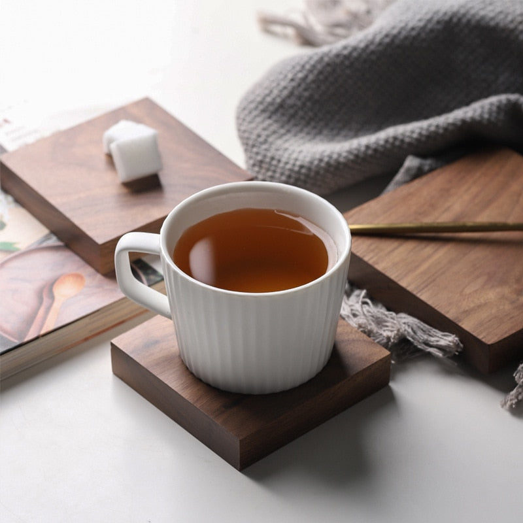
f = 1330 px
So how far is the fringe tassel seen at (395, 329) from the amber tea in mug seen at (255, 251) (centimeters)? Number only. 9.5
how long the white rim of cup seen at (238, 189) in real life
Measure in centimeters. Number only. 8.8
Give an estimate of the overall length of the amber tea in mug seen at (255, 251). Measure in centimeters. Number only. 7.5
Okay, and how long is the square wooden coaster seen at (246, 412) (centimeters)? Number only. 12.7
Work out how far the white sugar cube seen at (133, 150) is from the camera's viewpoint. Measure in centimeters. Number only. 73.0
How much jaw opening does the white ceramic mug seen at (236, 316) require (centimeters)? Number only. 9.8
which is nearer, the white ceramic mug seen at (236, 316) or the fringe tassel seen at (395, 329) white ceramic mug
